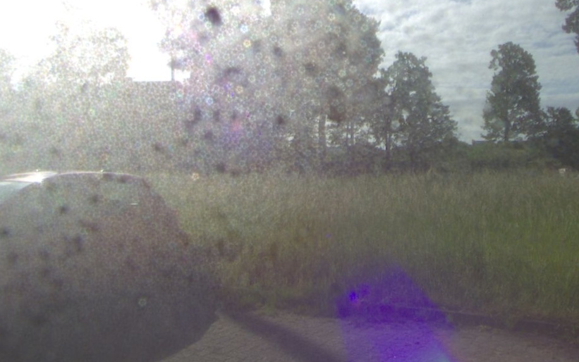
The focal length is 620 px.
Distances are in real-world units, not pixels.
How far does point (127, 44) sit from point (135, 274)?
69047mm

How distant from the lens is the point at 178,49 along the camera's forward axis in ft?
173

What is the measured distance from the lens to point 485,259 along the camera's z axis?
7.04 m

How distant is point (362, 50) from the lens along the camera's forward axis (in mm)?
53130

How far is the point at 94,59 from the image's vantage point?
71656 mm

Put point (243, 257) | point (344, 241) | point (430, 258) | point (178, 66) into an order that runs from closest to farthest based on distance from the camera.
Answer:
point (430, 258)
point (344, 241)
point (243, 257)
point (178, 66)

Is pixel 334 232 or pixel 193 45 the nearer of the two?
pixel 334 232

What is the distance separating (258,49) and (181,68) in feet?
22.7

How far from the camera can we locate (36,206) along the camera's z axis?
7045 millimetres

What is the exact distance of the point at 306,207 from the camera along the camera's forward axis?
876 centimetres

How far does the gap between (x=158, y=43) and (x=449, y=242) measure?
47.7 m

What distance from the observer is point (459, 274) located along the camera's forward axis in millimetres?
7057

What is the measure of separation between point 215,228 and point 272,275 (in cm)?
218

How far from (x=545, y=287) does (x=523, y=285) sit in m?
0.22

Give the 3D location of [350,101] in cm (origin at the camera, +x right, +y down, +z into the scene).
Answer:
(492, -617, 5025)

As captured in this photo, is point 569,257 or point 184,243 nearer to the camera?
point 569,257

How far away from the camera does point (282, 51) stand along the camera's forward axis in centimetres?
5131

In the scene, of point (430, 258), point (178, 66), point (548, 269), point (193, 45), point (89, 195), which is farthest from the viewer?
point (178, 66)

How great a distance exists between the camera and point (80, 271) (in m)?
6.48

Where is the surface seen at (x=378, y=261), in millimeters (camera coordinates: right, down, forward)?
(1042, 903, 7295)

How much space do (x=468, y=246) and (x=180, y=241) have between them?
3496 mm

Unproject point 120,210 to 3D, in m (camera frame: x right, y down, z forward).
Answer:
(-2.35, 0.39, 8.56)

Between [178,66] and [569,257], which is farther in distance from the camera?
[178,66]
